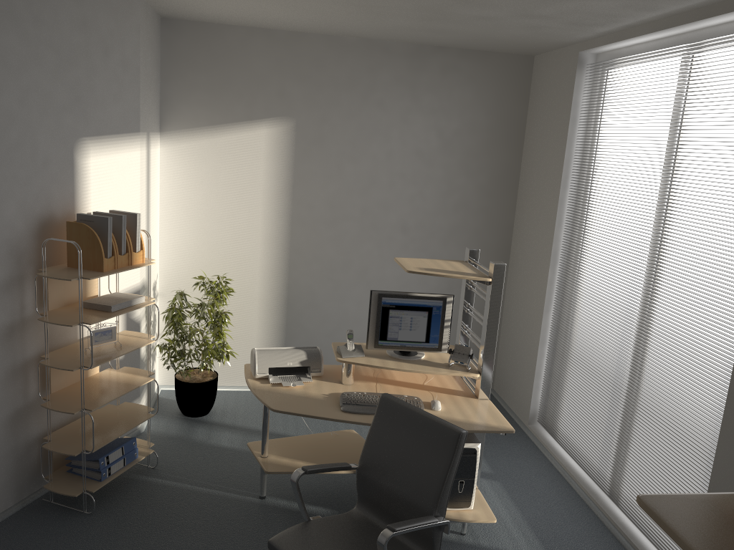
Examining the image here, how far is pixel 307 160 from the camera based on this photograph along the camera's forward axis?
5.20 metres

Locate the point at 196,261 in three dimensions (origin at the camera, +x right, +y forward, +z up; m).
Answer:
(-1.41, 5.24, 0.12)

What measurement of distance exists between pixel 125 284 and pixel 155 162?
1089mm

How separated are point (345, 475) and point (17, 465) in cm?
196

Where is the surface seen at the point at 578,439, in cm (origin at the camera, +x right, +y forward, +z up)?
(148, 445, -115)

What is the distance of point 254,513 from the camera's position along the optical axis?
12.3 ft

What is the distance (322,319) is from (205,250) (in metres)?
1.15

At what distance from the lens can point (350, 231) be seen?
5.38 metres

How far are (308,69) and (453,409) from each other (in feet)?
9.67

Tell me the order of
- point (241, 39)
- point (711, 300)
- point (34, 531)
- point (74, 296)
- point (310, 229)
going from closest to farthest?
point (711, 300) < point (34, 531) < point (74, 296) < point (241, 39) < point (310, 229)

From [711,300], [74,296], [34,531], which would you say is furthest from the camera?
[74,296]

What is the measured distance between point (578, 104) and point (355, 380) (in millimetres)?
2572

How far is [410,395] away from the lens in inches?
149

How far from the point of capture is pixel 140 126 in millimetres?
4200

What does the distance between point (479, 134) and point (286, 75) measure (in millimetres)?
1669

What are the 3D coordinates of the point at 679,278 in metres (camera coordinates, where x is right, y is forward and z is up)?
(1.70, 3.46, -0.02)

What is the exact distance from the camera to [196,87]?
4948 millimetres

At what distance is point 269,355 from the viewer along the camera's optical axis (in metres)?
3.89

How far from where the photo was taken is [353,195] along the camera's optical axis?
5316mm

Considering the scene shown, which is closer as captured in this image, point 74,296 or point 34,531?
point 34,531

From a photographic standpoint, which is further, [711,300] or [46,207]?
[46,207]

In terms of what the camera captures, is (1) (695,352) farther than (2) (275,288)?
No

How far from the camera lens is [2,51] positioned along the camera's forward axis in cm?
315
